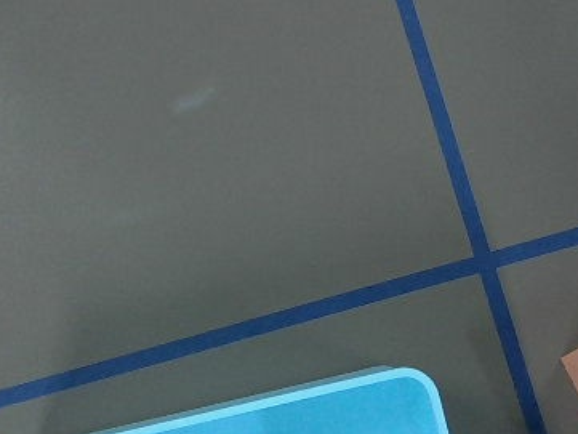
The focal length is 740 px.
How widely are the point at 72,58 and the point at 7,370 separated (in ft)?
0.631

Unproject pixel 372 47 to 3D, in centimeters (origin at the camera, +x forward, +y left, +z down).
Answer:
(45.1, -5.1, -10.4)

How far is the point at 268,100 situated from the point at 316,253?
0.323ft

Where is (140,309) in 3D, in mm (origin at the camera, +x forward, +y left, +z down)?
(449, 88, 55)

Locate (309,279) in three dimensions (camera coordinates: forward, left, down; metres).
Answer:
(0.443, -0.012, 0.037)

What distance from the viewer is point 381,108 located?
0.448 meters

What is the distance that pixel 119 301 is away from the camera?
1.477ft

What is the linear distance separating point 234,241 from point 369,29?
154 millimetres

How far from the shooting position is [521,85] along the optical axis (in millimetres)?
443

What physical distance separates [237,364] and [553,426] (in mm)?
185

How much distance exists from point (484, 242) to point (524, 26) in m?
0.135

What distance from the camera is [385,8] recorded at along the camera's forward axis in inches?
17.81

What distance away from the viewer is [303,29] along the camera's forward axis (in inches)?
17.91

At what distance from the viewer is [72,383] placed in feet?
1.472

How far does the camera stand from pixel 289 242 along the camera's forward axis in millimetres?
446

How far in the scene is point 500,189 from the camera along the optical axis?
1.442 ft

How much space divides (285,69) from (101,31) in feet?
0.387

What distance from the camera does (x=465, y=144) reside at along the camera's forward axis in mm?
443
